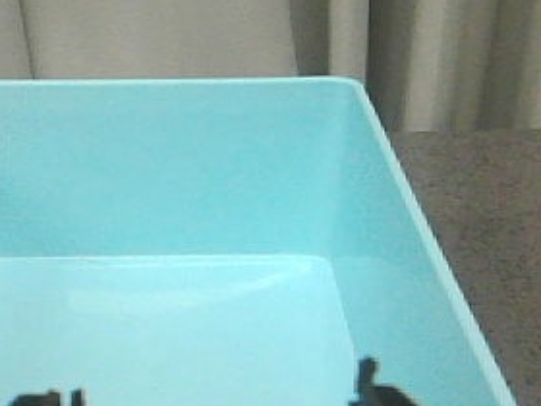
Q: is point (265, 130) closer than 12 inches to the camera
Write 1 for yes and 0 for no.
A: 0
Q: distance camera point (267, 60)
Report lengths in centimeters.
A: around 66.2 centimeters
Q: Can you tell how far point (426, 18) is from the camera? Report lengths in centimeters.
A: around 68.3 centimeters
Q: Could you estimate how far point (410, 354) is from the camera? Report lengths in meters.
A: around 0.342 meters
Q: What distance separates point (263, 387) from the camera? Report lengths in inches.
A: around 16.4 inches
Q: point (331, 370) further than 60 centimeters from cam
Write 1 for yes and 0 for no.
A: 0
